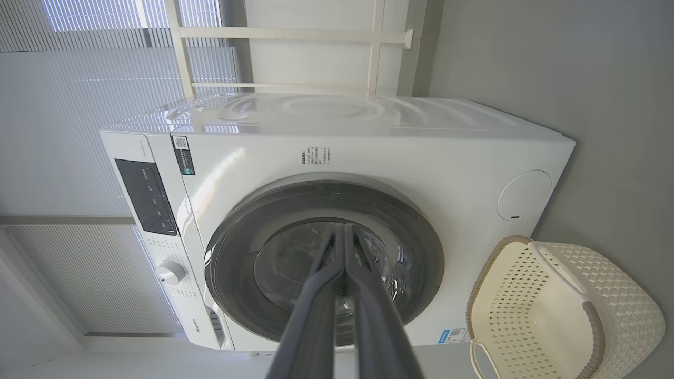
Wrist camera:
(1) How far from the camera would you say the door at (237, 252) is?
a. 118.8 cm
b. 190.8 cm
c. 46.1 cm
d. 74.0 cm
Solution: c.
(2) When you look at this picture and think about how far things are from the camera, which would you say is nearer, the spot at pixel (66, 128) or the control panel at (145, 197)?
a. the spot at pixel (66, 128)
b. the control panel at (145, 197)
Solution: b.
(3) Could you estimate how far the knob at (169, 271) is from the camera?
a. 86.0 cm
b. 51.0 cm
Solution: b.
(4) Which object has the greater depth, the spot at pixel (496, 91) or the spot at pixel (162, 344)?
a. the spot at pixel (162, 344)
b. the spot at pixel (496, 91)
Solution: a.
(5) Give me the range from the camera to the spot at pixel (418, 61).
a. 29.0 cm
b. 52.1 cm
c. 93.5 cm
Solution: c.
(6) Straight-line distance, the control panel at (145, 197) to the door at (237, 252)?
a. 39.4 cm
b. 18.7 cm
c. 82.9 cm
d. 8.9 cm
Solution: b.
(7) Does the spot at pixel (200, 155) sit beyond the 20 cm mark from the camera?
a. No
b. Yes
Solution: b.
